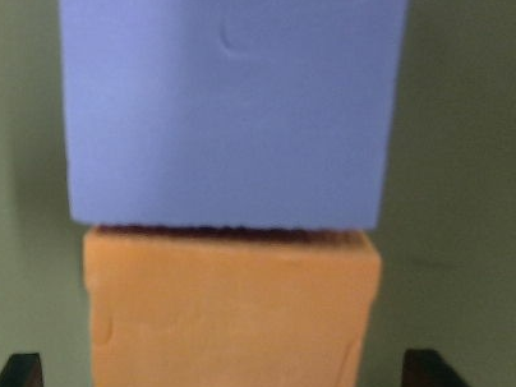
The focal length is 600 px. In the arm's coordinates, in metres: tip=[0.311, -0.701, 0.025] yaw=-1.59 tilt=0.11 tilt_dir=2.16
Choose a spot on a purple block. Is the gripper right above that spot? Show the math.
Purple block: at (233, 40)
Spot straight below the gripper: (221, 362)
Offset right in the image ≈ 0.003 m
Offset up in the image ≈ 0.082 m
Image right, in the arm's axes = (cos(yaw), sin(yaw)) = (cos(-1.59), sin(-1.59)) = (-0.019, -1.000)
Image up, in the arm's axes = (-sin(yaw), cos(yaw)) = (1.000, -0.019)
Move = offset right · image right + offset up · image up = 0.003 · (-0.019, -1.000) + 0.082 · (1.000, -0.019) = (0.082, -0.005) m
Goal = tip + move = (0.311, -0.701) + (0.082, -0.005) = (0.393, -0.706) m
Length of the move = √(0.082² + (-0.005)²) = 0.082 m
Lined up (within 0.02 m)? 0.082 ≥ 0.02, so no
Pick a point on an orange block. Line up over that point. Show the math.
Orange block: at (229, 331)
Spot straight below the gripper: (221, 362)
Offset right in the image ≈ 0.003 m
Offset up in the image ≈ 0.026 m
Image right, in the arm's axes = (cos(yaw), sin(yaw)) = (cos(-1.59), sin(-1.59)) = (-0.019, -1.000)
Image up, in the arm's axes = (-sin(yaw), cos(yaw)) = (1.000, -0.019)
Move = offset right · image right + offset up · image up = 0.003 · (-0.019, -1.000) + 0.026 · (1.000, -0.019) = (0.026, -0.003) m
Goal = tip + move = (0.311, -0.701) + (0.026, -0.003) = (0.337, -0.704) m
Length of the move = √(0.026² + (-0.003)²) = 0.026 m
Lined up before moving (within 0.02 m)? 0.026 ≥ 0.02, so no
